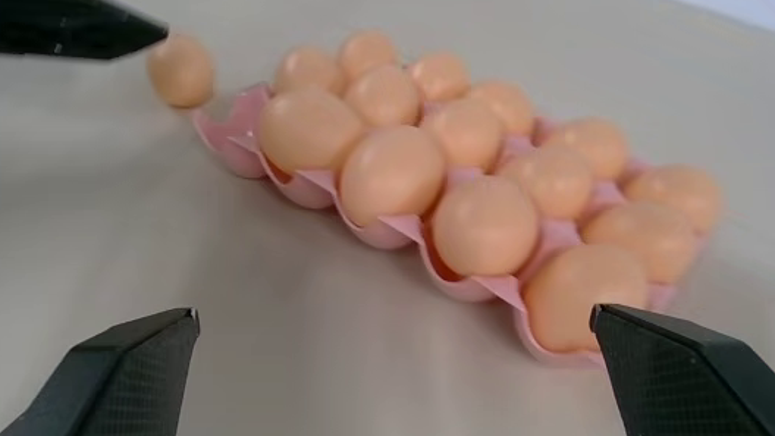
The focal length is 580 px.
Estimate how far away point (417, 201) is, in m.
0.240
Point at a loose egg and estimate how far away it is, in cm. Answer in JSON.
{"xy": [179, 71], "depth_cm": 30.6}
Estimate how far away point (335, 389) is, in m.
0.217
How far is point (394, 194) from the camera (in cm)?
23.6
